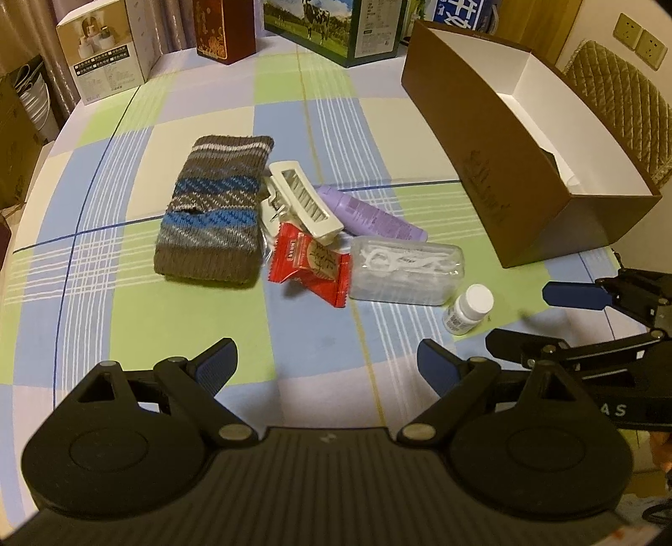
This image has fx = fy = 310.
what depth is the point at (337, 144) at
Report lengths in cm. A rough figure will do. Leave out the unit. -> 35
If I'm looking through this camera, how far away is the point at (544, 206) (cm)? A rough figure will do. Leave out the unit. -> 21
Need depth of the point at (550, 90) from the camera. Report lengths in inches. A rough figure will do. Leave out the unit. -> 14
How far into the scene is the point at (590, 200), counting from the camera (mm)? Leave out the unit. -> 184
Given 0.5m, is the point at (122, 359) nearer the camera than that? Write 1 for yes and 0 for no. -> 1
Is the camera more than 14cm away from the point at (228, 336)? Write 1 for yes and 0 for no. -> 1
